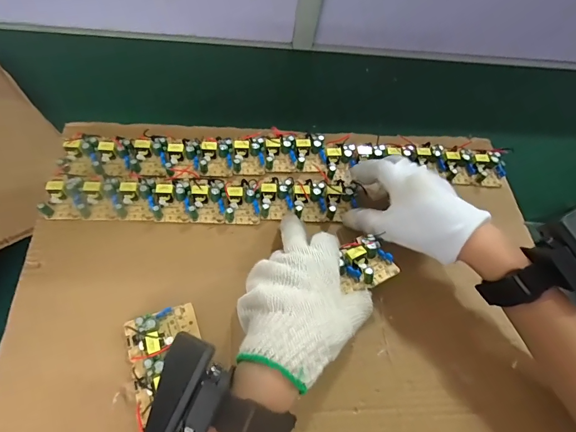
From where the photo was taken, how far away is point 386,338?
34.6 cm

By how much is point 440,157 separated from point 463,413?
0.871ft

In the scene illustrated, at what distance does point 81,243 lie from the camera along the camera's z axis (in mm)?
354

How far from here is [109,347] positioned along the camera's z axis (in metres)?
0.313

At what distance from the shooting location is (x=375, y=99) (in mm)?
804

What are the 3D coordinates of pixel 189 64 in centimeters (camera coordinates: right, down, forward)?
(-22.2, -34.0, 84.1)

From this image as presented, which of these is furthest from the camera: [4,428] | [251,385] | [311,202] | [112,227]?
[311,202]

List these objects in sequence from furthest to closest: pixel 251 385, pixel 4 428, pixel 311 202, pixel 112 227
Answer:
pixel 311 202 → pixel 112 227 → pixel 4 428 → pixel 251 385

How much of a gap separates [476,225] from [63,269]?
367mm

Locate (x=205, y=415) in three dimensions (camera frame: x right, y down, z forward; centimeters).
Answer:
(-4.9, 11.9, 22.4)

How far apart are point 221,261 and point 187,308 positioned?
2.12 inches

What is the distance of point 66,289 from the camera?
0.329 meters

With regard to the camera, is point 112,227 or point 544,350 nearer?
point 544,350

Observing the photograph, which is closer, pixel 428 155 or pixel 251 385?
pixel 251 385

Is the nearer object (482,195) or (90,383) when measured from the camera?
(90,383)

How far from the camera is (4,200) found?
1.731 feet

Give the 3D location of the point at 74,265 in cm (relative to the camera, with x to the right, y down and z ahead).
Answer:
(-19.7, 4.6, 34.3)

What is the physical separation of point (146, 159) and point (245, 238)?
0.460ft

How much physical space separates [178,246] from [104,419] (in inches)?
6.00

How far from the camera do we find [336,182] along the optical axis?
418 mm

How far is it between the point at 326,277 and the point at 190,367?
4.58 inches

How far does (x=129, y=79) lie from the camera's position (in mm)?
819

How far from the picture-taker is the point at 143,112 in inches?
33.16
